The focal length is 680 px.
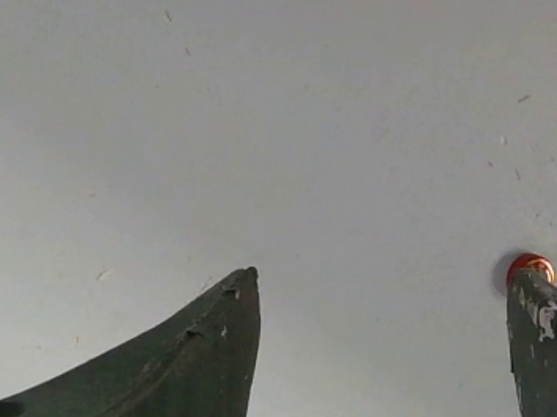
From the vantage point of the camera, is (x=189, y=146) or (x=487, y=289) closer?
(x=189, y=146)

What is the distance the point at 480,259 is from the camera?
324 millimetres

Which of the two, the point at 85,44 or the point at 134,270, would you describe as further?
the point at 134,270

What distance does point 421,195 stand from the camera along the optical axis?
308 mm

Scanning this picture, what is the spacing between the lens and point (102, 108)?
0.266 metres

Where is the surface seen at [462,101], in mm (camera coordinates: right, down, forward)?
(86, -50, 304)

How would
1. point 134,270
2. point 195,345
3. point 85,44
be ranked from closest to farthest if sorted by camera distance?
point 195,345, point 85,44, point 134,270

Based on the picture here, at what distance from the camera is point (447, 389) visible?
33.2 centimetres

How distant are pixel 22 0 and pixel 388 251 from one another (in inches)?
6.98

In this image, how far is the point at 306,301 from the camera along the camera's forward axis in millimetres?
303

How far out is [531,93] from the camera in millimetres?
314

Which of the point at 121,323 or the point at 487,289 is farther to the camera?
the point at 487,289

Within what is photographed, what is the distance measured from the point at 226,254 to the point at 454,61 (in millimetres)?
133

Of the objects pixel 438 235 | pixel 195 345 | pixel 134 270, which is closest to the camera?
pixel 195 345

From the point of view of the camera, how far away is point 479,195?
31.6cm

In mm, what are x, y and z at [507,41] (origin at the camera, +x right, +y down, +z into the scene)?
(108, -79, 305)

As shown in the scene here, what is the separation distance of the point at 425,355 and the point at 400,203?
7.8 cm

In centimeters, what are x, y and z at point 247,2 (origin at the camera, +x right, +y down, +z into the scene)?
(-1.1, -8.2, 27.2)

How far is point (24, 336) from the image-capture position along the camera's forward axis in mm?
275

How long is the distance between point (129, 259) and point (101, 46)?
0.082 m

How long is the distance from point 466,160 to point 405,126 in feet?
0.120

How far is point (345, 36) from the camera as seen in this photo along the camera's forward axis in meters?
0.285

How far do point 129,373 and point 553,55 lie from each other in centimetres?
28.6
